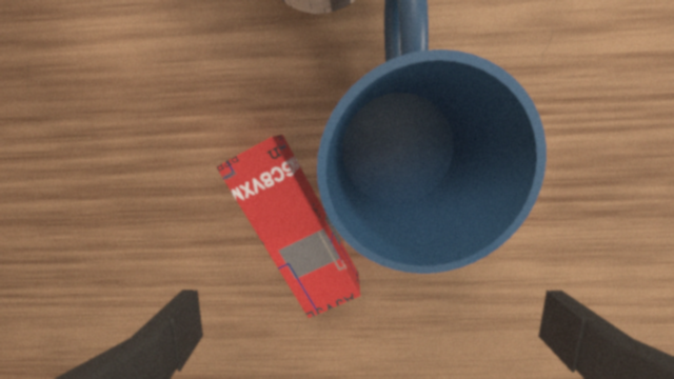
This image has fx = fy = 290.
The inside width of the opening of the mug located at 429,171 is 0.073m.
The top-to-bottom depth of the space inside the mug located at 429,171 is 0.067m.
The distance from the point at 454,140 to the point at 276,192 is 0.103m.
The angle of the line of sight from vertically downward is 14°.
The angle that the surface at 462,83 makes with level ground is 87°.
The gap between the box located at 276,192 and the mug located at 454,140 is 0.019m.
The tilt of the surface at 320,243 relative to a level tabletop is 0°.
